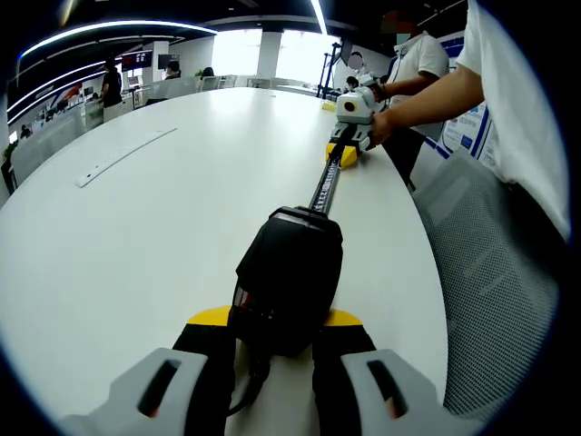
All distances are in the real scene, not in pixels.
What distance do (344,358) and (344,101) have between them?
414 millimetres

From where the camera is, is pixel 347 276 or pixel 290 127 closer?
pixel 347 276

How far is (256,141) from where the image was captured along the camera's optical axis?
378mm

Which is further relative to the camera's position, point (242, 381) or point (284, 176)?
point (284, 176)

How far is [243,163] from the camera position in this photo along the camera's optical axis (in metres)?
0.294

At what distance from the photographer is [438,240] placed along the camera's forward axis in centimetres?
24.3

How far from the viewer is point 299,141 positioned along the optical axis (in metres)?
0.416

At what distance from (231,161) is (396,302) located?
30.1cm

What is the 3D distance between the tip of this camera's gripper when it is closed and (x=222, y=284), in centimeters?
6.1

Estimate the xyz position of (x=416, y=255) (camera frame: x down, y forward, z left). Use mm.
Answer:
(43, 203, -173)

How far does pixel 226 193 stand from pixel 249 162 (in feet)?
0.307

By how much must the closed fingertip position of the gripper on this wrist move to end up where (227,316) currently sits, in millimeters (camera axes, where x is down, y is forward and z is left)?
(-8, -23, 34)

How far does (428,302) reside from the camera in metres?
0.153

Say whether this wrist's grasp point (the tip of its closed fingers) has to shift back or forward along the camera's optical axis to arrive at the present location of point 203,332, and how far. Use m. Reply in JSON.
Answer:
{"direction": "back", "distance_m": 0.039}

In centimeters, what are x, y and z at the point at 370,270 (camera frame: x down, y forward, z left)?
(4.9, 17.9, -9.0)

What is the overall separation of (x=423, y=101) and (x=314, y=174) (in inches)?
12.55

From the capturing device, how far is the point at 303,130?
49.8 cm

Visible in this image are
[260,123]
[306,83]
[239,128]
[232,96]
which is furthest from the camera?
[306,83]

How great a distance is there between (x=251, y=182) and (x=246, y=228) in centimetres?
8.9

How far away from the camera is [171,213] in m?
0.192

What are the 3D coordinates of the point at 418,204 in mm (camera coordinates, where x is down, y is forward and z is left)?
(-36, 309, -268)

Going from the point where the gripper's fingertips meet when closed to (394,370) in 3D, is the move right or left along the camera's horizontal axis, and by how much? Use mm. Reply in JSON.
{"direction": "right", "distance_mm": 39}

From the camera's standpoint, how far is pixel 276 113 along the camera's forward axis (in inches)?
24.67

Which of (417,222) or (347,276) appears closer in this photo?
(347,276)

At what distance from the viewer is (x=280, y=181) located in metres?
0.270

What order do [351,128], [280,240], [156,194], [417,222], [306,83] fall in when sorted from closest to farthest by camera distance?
1. [280,240]
2. [156,194]
3. [417,222]
4. [351,128]
5. [306,83]

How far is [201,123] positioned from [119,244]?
422 mm
